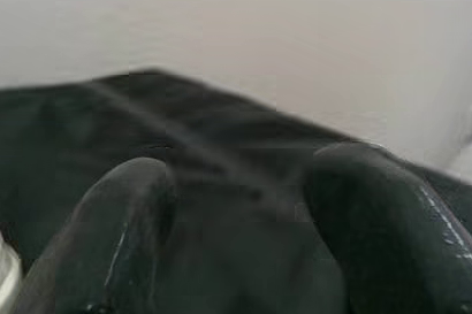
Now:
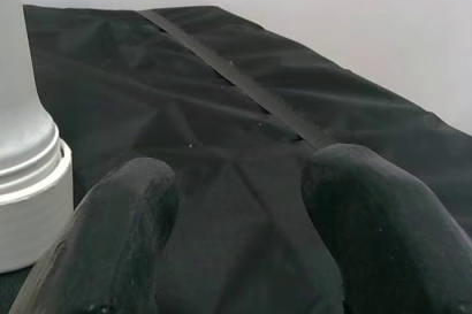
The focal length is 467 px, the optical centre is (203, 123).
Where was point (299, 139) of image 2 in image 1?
[259, 196]
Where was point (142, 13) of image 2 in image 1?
[83, 84]
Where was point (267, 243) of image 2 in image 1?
out of view
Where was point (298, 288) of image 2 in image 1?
out of view
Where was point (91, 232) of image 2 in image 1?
on the gripper
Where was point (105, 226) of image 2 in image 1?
on the gripper
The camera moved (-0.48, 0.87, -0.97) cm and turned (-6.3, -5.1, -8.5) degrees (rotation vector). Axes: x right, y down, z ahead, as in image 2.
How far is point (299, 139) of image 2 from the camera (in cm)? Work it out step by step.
In image 1: (259, 196)
Lens distortion: small
Corrected for the turn = (259, 196) rotated by (6.3, 5.1, 8.5) degrees = (293, 155)
Shift in y = 155 - 139 = 16 px
Pixels from centre = 155 - 123 = 32 px
Depth = (focal length * move down - pixels from centre * move ahead) / shift = (467 * 0.87 - 32 * (-0.97)) / 16 = (406.29 - (-31.04)) / 16 = 437.33 / 16 = 27.3 cm
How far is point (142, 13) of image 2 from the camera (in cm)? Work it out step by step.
In image 1: (83, 84)
Lens distortion: small
Corrected for the turn = (83, 84) rotated by (6.3, 5.1, 8.5) degrees = (135, 19)
Shift in x = 135 - 142 = -7 px, too small to triangulate
Depth ≈ 51.3 cm
